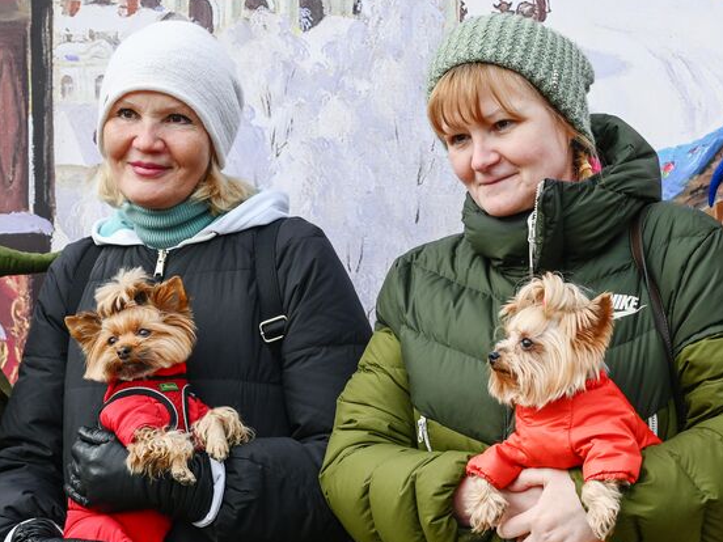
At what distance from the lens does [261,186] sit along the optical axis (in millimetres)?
3767

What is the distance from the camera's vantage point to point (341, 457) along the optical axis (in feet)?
8.04

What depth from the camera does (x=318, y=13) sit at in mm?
3705

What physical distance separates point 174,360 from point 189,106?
52cm

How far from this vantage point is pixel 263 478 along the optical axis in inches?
100

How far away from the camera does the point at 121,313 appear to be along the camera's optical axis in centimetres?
259

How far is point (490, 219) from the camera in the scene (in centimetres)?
249

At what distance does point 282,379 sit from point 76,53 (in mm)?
1491

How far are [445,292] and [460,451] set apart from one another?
0.94ft

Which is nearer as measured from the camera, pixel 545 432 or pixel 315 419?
pixel 545 432

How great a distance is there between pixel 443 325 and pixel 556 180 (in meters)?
0.30

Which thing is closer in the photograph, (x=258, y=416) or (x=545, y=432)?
(x=545, y=432)

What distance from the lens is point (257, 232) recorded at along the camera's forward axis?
2820 mm

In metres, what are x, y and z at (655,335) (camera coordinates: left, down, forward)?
(-0.47, 0.10, 2.38)

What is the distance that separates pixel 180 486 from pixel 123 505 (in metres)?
0.11

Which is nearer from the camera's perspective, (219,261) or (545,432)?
(545,432)

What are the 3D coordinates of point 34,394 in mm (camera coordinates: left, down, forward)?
(606, 231, 2820)

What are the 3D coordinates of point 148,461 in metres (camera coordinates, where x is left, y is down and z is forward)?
(0.35, 0.32, 2.50)

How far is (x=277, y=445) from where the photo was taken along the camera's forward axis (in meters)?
2.61

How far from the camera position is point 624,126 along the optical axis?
2619mm

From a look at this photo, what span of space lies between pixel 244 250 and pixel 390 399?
46 centimetres
